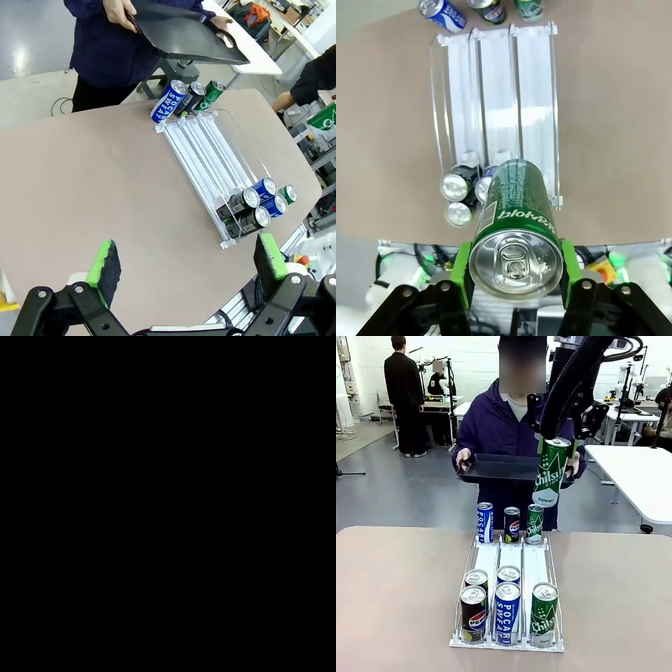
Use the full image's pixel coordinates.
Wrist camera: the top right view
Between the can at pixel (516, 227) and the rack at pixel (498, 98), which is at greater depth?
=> the rack
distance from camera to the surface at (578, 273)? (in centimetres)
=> 10.9 cm
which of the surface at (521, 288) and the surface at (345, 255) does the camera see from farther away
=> the surface at (345, 255)
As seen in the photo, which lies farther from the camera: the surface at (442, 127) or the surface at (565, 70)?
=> the surface at (442, 127)
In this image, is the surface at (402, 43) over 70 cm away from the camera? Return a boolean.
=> false
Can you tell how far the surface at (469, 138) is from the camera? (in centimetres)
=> 53.8 cm
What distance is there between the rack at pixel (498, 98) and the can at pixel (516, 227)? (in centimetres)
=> 42.5 cm
